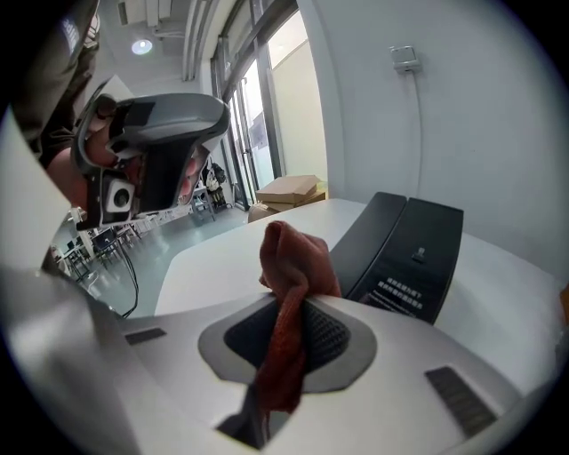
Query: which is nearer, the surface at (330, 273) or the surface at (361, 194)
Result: The surface at (330, 273)
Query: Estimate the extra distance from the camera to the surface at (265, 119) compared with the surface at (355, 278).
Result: About 109 cm
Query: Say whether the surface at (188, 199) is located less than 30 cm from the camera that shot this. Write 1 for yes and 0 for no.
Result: 1
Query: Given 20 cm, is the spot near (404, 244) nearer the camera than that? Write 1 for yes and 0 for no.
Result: 1
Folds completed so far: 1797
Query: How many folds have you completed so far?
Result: I have completed 1797 folds so far.
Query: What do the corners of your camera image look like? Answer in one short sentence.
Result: The corners are dark, as the wide-angle lens gives the view a rounded black border.
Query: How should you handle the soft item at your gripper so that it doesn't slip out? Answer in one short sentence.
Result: Keep a firm, steady pinch on the bunched fabric and move it slowly.
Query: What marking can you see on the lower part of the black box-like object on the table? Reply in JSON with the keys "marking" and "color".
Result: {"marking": "lines of printed text", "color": "white"}
